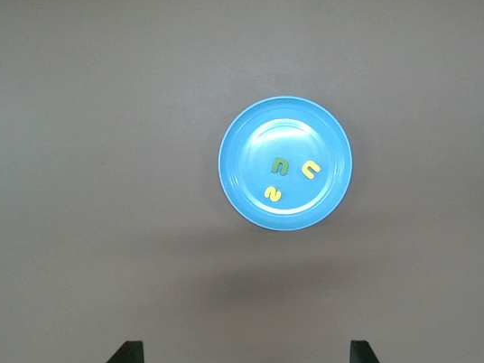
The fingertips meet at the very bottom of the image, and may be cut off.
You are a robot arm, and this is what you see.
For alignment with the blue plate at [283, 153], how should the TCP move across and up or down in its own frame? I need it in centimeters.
Move 3.1 cm to the right and 12.5 cm up.
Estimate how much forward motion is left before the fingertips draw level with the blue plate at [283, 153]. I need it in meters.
I'd say 0.379 m.
